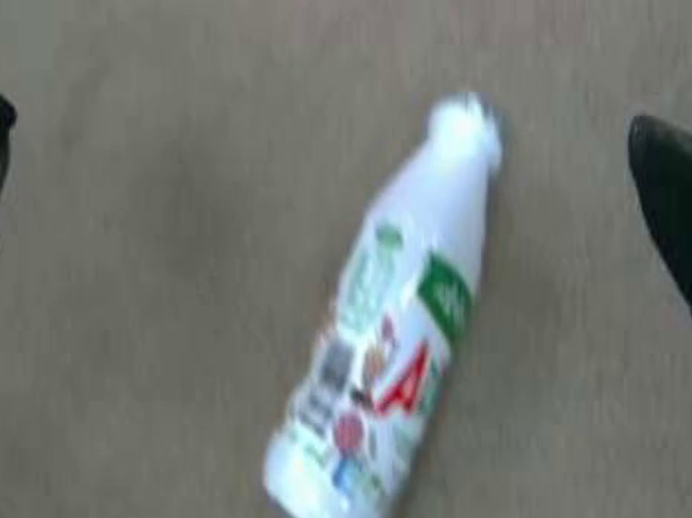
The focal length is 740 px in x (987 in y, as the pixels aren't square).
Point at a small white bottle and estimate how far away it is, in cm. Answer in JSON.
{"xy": [385, 345], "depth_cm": 24.4}
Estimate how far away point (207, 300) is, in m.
0.310
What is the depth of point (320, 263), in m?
0.304
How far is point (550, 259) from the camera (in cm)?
28.3
